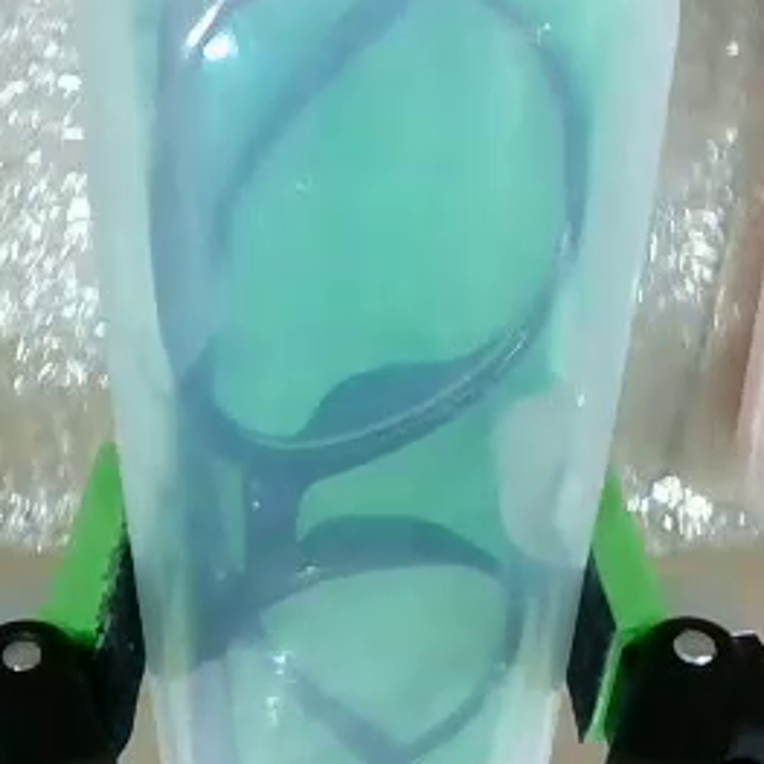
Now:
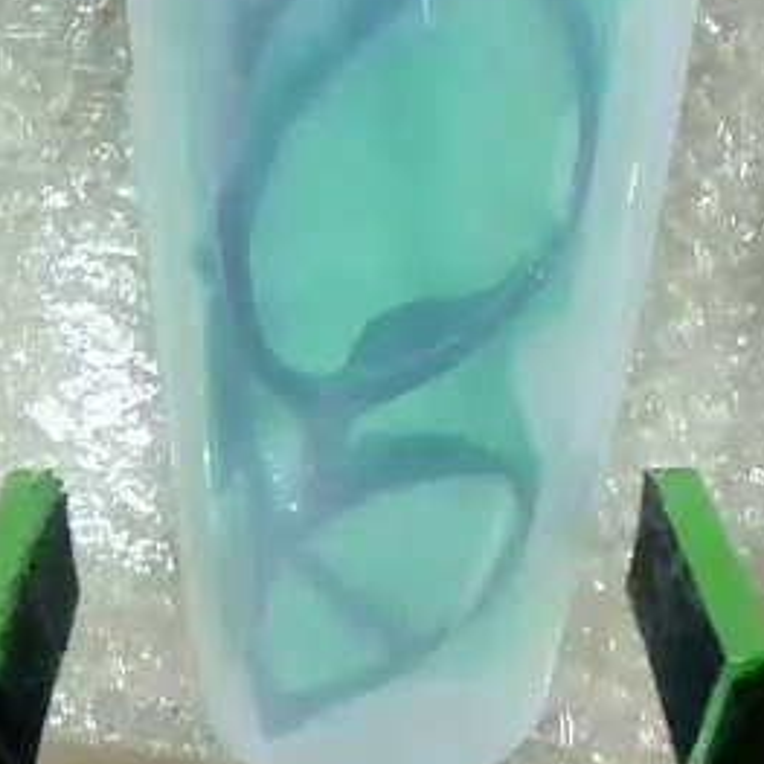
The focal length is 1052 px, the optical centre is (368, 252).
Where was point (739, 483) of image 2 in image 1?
[654, 262]
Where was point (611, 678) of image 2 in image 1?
hidden
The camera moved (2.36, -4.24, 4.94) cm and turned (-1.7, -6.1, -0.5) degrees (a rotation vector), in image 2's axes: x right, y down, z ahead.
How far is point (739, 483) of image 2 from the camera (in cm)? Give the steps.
Match in image 1: (654, 262)
Lens distortion: too large to triangulate
Depth ≈ 16.6 cm
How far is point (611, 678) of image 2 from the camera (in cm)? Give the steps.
Match in image 1: hidden, so can't triangulate
Depth ≈ 19.1 cm
